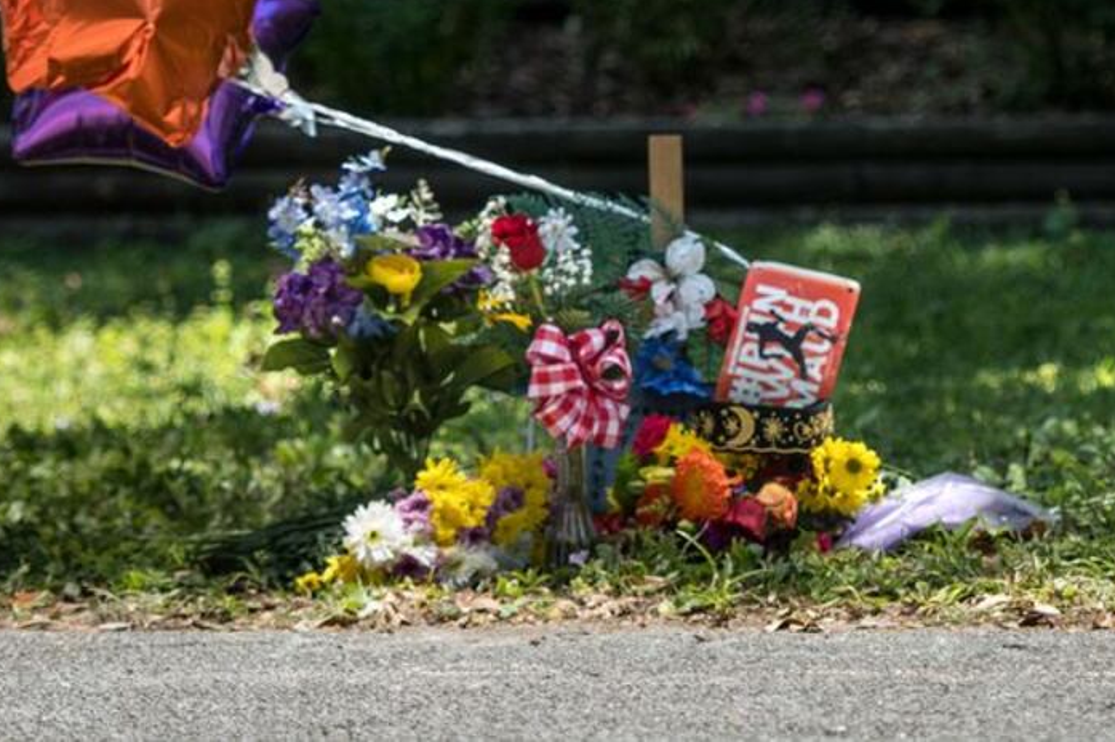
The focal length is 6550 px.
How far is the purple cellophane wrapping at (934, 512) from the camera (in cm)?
1030.5
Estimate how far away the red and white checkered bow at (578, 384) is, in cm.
999.2
